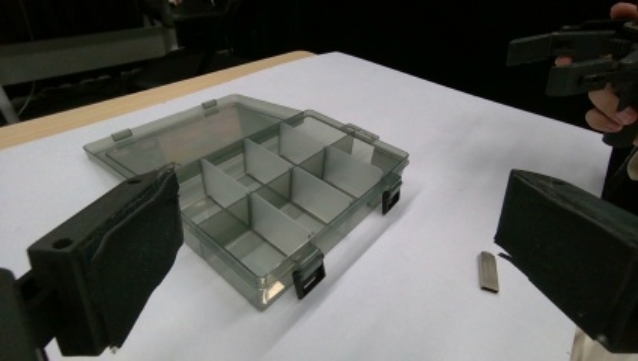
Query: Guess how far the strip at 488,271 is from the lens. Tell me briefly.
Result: Depth: 25.9 cm.
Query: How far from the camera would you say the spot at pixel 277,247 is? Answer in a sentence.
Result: It's roughly 26.3 cm from the lens.
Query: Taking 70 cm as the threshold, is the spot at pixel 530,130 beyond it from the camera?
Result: No.
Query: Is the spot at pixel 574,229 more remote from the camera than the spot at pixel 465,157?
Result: No.
